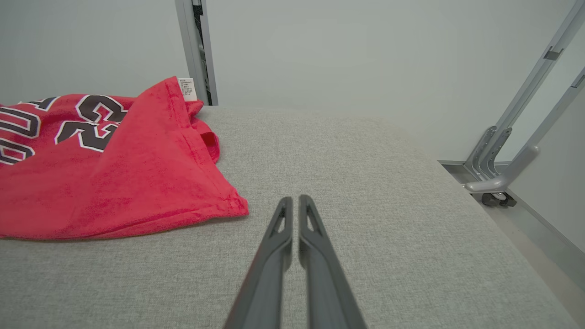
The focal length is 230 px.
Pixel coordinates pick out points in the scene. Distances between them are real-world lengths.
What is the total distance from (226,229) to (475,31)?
33.02 inches

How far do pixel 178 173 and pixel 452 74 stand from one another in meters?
0.825

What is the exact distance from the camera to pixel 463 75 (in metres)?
0.677

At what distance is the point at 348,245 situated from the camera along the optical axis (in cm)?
19.4

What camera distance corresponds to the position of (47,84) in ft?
1.868

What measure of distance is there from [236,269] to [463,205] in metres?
0.258

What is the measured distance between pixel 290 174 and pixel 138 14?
0.588 m

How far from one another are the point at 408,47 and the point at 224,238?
716 millimetres

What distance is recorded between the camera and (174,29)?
541 mm

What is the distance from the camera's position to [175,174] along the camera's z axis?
0.204 metres

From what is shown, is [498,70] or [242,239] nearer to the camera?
[242,239]

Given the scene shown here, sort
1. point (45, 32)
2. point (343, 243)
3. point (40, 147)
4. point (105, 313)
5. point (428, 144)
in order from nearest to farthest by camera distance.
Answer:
point (105, 313)
point (343, 243)
point (40, 147)
point (45, 32)
point (428, 144)

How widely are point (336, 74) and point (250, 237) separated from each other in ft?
1.995

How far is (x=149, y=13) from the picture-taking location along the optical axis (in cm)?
51.1

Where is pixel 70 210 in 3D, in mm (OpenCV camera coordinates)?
(-179, 23, 175)

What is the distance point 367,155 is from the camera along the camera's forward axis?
0.308 m

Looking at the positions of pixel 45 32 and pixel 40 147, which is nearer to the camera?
pixel 40 147

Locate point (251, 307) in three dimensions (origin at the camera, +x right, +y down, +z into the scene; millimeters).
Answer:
(-10, 31, 55)

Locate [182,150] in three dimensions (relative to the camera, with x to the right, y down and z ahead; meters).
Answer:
(-0.115, -0.034, 0.234)

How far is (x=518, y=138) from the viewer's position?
0.846 meters

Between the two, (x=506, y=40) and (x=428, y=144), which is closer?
(x=506, y=40)

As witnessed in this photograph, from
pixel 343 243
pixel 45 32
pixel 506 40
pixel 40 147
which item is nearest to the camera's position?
pixel 343 243

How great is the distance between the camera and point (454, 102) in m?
0.736
